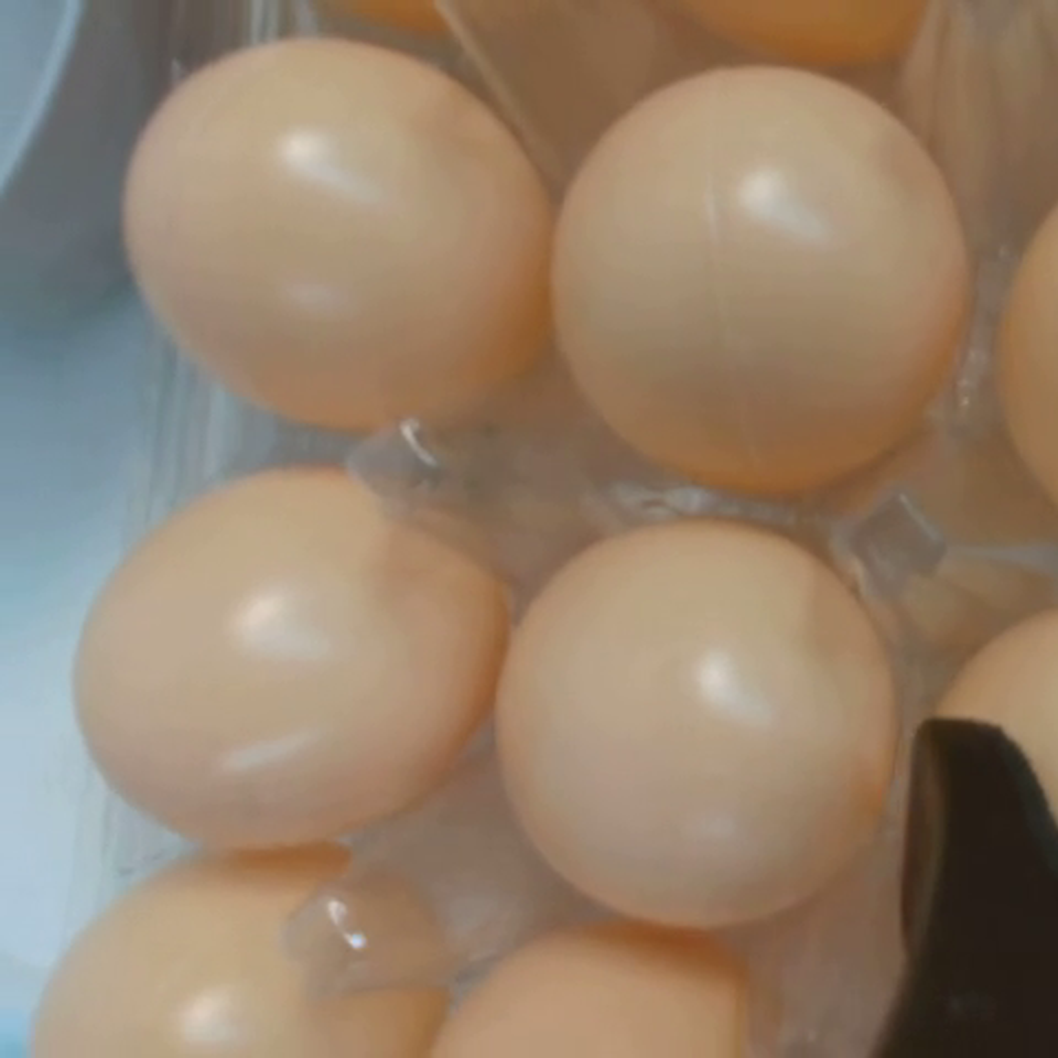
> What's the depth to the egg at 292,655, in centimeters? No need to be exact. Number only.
14
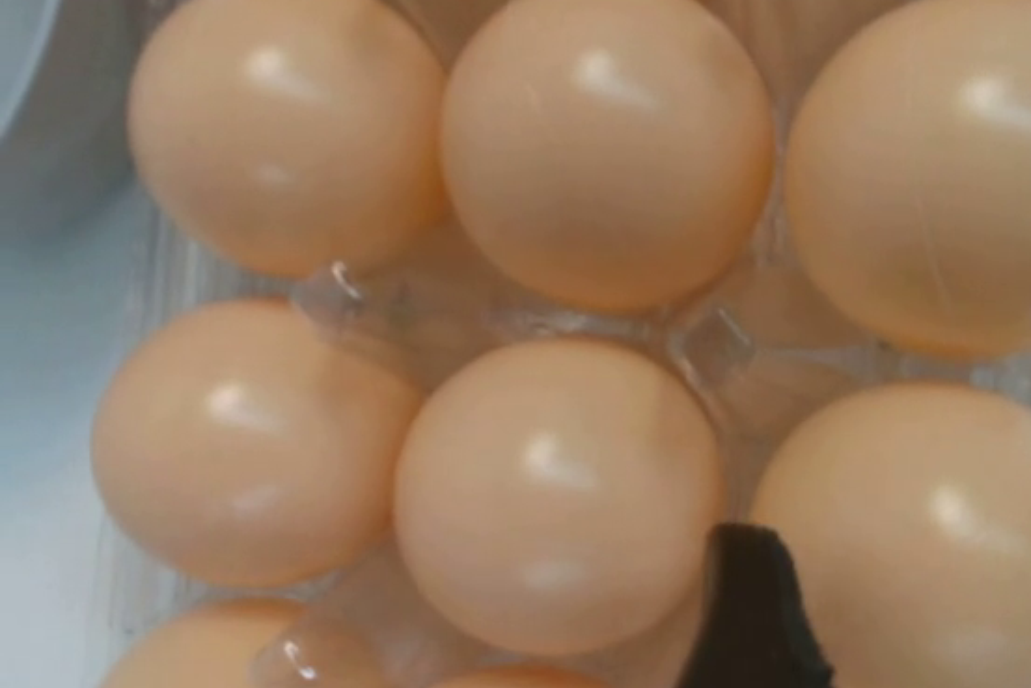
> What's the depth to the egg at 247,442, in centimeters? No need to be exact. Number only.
16
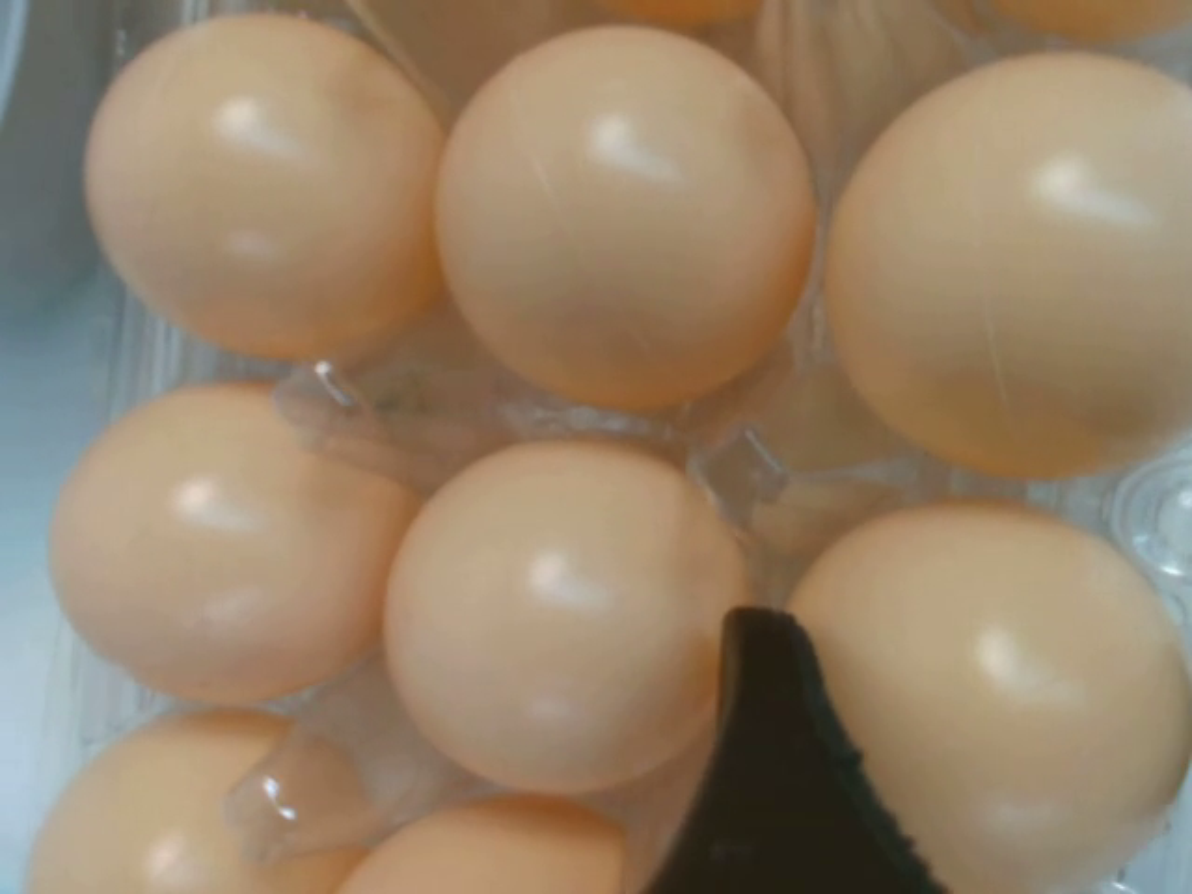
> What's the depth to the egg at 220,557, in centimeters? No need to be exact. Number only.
14
